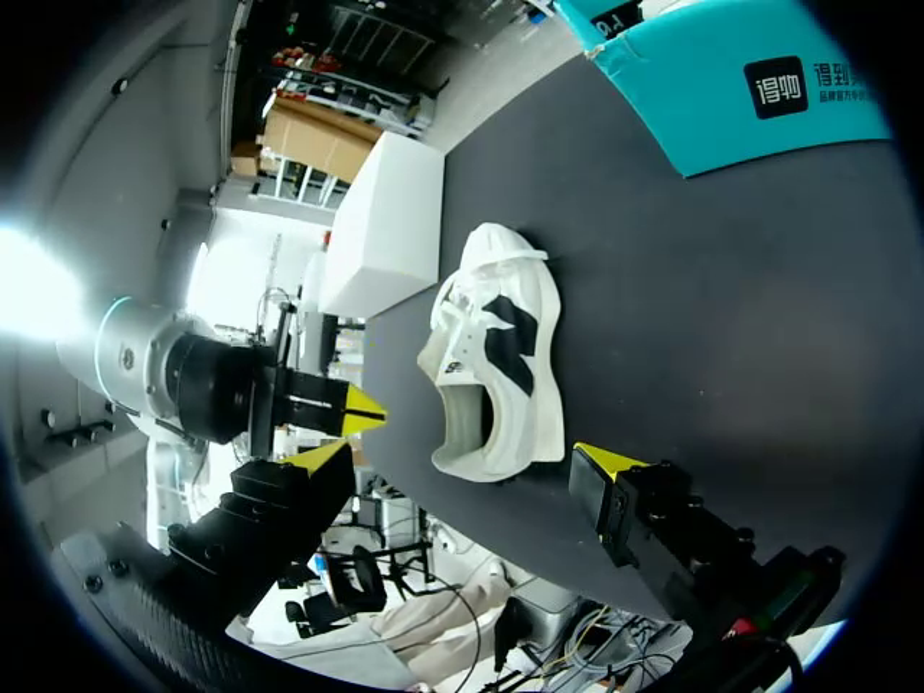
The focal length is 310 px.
To fit around the shoe at x=498, y=306, the fingers should spread 12.9 cm.
The camera sees the shoe at x=498, y=306 at a depth of 29.3 cm.
The white box is at a depth of 45.9 cm.
